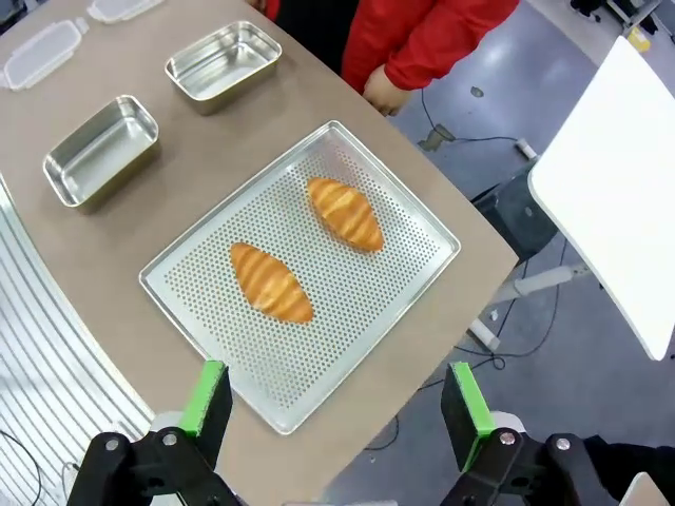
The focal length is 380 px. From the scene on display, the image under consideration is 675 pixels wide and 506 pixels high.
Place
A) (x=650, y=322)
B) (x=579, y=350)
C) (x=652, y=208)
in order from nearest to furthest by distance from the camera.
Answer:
(x=650, y=322), (x=652, y=208), (x=579, y=350)

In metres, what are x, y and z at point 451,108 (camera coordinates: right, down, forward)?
(0.601, -0.808, 1.854)

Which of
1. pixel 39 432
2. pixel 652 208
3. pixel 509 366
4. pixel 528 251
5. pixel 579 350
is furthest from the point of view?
pixel 579 350

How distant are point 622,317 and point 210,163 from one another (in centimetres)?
224.6

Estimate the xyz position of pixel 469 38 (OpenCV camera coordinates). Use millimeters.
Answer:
(222, -376, 544)

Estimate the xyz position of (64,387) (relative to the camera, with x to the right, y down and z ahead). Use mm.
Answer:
(-501, 233, 544)

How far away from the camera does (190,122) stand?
57.5 centimetres

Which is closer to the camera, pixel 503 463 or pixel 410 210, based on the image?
pixel 503 463

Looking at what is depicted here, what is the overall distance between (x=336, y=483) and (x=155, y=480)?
4.746 ft

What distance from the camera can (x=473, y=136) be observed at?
1.831m

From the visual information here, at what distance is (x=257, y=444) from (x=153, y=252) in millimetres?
312

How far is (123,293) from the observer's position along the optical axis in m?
0.490

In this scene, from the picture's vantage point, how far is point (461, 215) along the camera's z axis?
24.92 inches

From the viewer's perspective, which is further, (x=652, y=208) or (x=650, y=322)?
(x=652, y=208)

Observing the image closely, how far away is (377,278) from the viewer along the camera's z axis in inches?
22.51

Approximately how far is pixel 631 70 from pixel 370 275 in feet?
4.246

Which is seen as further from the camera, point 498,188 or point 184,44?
point 498,188

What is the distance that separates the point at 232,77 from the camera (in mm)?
609

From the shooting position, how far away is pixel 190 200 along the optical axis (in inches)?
21.42

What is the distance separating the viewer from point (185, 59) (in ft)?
1.841

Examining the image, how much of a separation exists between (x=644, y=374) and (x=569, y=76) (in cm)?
212.9

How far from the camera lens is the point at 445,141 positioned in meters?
1.785

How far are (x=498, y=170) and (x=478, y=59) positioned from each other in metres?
0.804
